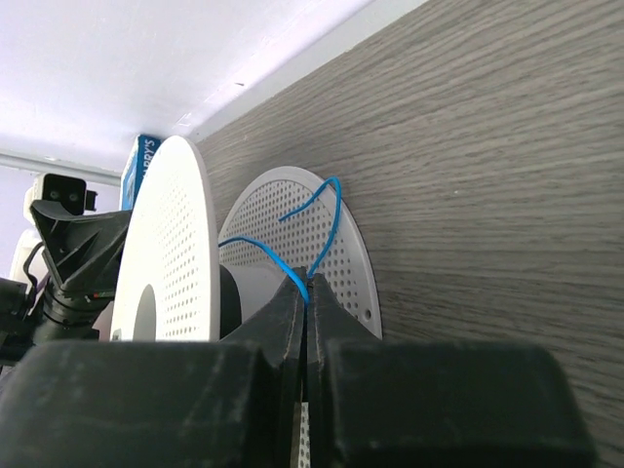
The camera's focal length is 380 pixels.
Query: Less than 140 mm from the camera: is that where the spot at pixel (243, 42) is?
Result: No.
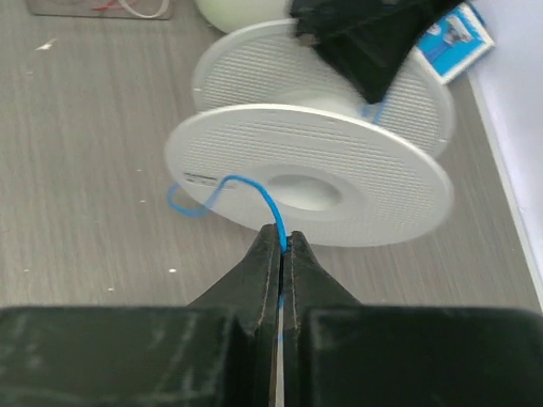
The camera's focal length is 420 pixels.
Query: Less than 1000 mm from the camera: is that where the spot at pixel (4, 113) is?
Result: Yes.
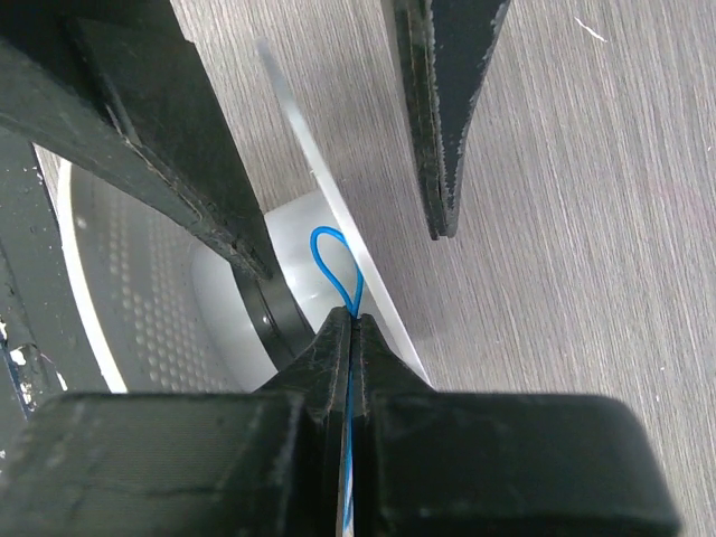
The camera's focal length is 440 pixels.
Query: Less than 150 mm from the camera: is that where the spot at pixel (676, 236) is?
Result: No.
